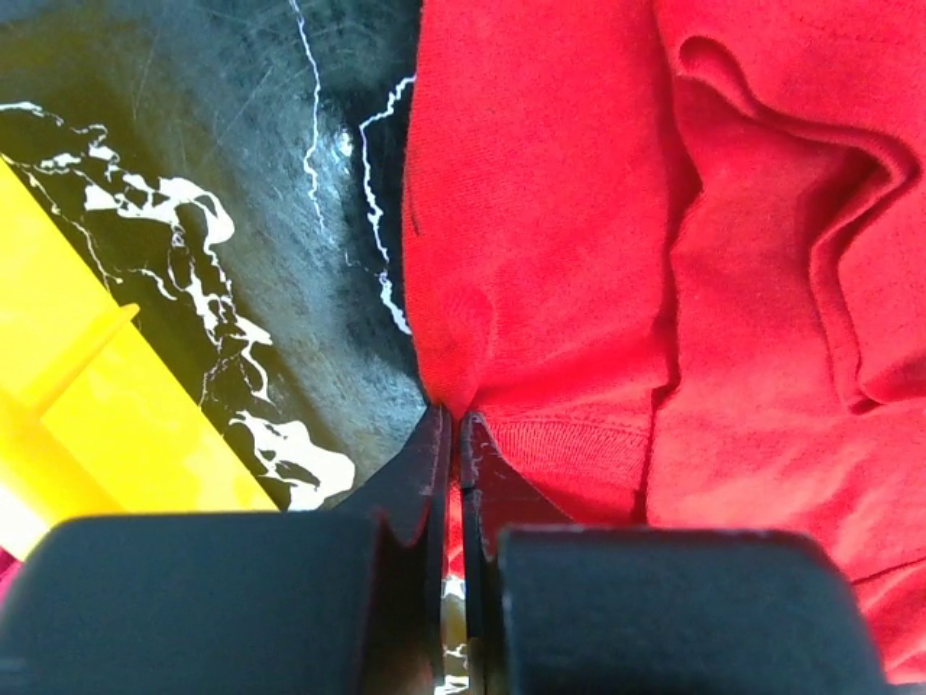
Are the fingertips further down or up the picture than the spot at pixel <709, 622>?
up
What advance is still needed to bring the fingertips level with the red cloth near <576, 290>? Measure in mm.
14 millimeters
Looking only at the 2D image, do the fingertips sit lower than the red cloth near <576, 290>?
yes
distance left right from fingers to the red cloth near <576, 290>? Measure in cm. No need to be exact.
right: 3 centimeters
